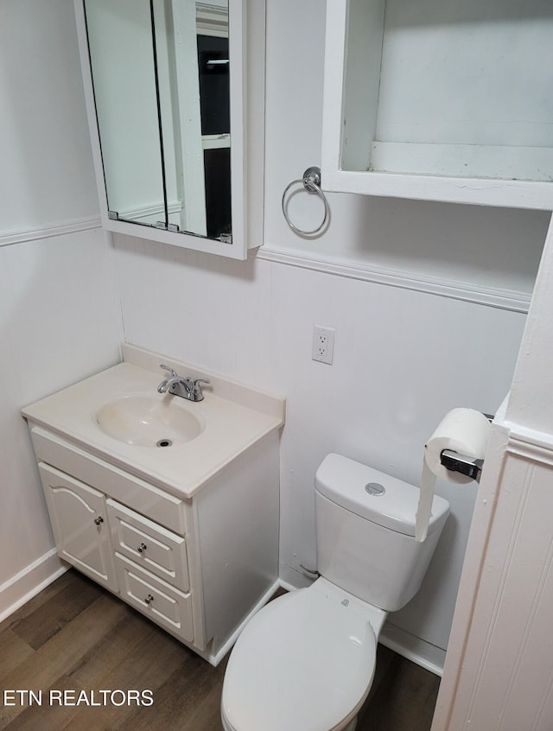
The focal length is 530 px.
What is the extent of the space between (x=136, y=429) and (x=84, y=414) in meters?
0.19

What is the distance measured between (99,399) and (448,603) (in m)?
1.29

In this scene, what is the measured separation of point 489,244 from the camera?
118 cm

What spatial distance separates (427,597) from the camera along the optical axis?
5.37 feet

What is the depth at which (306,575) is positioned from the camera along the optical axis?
1.93m

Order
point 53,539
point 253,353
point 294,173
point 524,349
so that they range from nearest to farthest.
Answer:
point 524,349, point 294,173, point 253,353, point 53,539

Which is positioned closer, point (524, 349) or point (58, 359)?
point (524, 349)

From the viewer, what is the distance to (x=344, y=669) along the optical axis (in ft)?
4.27

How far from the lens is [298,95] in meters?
1.31

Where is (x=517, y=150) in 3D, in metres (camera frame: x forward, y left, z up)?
(1.06, -0.48, 0.43)

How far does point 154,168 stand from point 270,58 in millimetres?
498

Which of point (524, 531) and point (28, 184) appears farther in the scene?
point (28, 184)

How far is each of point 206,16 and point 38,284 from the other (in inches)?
36.3

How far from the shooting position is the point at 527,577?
2.66ft

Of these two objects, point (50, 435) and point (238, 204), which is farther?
point (50, 435)

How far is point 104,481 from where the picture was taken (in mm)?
1598

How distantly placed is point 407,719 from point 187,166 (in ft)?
5.80

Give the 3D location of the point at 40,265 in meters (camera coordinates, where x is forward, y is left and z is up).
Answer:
(1.67, 0.75, 0.32)

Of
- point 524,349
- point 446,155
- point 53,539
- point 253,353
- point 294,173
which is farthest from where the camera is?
point 53,539

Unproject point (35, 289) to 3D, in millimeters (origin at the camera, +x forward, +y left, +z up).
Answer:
(1678, 765, 243)

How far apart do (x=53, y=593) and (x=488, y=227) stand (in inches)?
75.1

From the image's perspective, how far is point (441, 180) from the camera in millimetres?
983

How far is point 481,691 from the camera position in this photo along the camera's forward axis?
0.94 metres
